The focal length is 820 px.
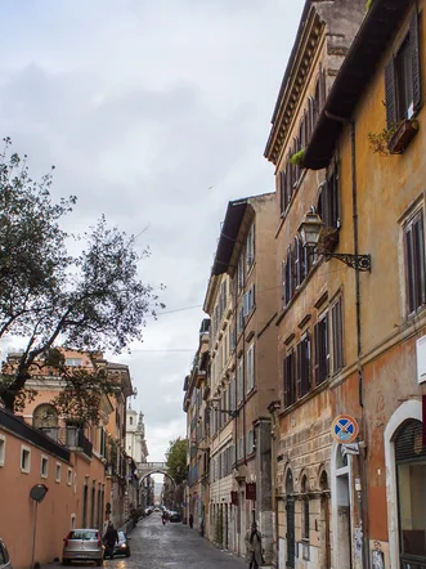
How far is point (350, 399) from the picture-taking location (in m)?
17.4

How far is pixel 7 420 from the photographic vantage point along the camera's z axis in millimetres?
23096

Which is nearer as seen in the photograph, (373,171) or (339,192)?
(373,171)

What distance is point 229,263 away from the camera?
42.2 m

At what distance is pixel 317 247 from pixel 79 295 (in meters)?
12.7

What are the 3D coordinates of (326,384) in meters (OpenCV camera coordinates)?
(2.75, 2.42, 19.77)

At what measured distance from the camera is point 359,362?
54.8 feet

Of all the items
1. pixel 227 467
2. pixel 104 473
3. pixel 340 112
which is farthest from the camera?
pixel 104 473

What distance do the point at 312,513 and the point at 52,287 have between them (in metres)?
12.8

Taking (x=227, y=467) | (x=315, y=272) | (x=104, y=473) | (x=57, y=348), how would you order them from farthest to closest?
(x=104, y=473)
(x=227, y=467)
(x=57, y=348)
(x=315, y=272)

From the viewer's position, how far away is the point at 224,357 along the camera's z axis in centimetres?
4720

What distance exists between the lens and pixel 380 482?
15.2 metres

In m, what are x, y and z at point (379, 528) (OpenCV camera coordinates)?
(3.10, 4.56, 15.13)

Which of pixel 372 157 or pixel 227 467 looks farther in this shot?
pixel 227 467

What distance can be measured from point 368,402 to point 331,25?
10.3 m

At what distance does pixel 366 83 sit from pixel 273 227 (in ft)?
58.6

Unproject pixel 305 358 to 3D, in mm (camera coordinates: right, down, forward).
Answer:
(2576, 2058, 22642)

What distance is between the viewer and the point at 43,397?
4783cm

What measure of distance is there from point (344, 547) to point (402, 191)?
8.33 m

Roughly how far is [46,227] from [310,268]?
10842 millimetres

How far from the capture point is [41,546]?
97.0 feet

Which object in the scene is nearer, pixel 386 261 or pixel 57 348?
pixel 386 261

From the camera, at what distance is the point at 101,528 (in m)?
52.6
